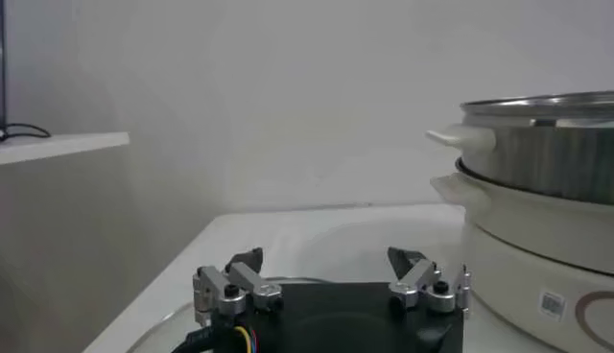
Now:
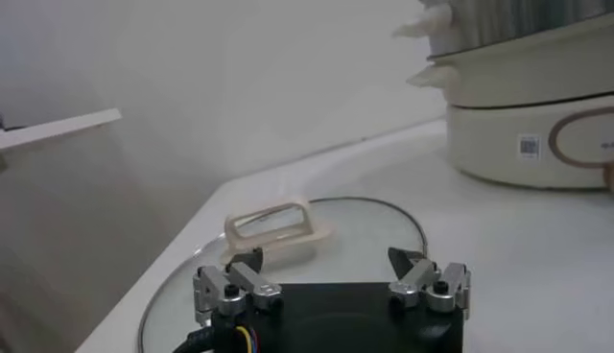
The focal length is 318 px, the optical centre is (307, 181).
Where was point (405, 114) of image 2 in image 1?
[417, 190]
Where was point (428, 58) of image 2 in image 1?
[457, 166]
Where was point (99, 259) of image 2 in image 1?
[74, 260]
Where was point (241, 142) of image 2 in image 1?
[247, 179]
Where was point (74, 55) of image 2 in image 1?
[102, 59]
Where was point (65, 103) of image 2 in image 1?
[81, 102]
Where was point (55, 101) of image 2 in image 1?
[71, 98]
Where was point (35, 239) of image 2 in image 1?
[13, 226]
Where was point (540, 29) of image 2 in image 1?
[589, 198]
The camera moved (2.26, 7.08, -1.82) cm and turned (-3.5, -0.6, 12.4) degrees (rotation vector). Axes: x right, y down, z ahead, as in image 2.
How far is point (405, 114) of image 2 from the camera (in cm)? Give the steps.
Same point in image 1: (417, 190)
Lens distortion: small
With the camera's turn undone = (417, 190) rotated by (3.5, 0.6, -12.4) degrees = (418, 146)
Shift in y = 146 - 114 = 32 px
Pixels from centre = 146 - 181 = -35 px
Depth = (focal length × move down - pixels from centre × move ahead) / shift = (318 × 7.08 - (-35) × (-1.82)) / 32 = (2251.44 - 63.7) / 32 = 2187.74 / 32 = 68.4 cm
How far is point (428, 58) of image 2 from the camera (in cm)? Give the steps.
Same point in image 1: (457, 166)
Lens distortion: small
With the camera's turn undone = (457, 166) rotated by (3.5, 0.6, -12.4) degrees = (453, 114)
Shift in y = 114 - 58 = 56 px
Pixels from centre = 114 - 181 = -67 px
Depth = (focal length × move down - pixels from centre × move ahead) / shift = (318 × 7.08 - (-67) × (-1.82)) / 56 = (2251.44 - 121.94) / 56 = 2129.5 / 56 = 38.0 cm
